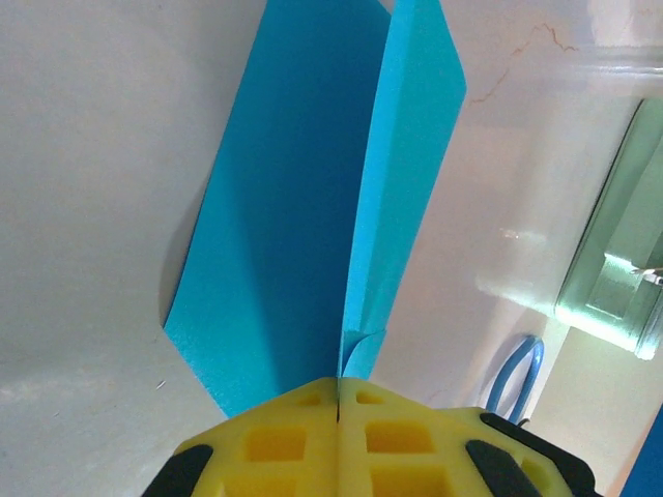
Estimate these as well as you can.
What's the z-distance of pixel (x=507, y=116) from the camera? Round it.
20 centimetres
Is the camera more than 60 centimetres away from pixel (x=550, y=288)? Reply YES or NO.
NO
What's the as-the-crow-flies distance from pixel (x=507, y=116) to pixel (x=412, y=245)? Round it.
9 centimetres
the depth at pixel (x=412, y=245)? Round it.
17 centimetres
